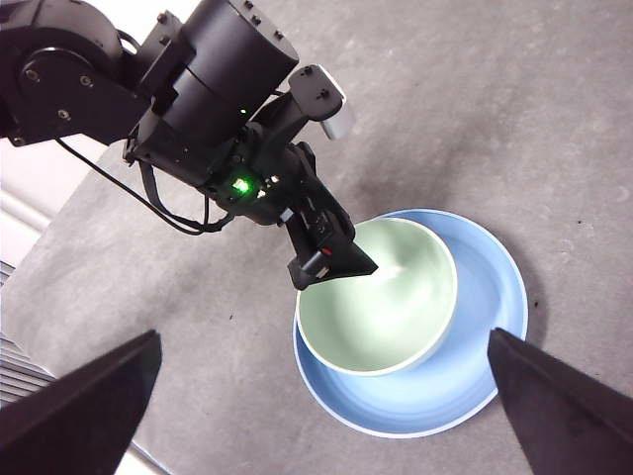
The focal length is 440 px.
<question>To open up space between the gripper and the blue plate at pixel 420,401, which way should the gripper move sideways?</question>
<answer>Left</answer>
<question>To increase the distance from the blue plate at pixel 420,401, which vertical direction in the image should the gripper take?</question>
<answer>Up</answer>
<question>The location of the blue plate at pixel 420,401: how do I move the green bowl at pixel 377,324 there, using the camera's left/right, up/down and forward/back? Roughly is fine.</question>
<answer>3 centimetres to the right, 5 centimetres down, 5 centimetres back</answer>
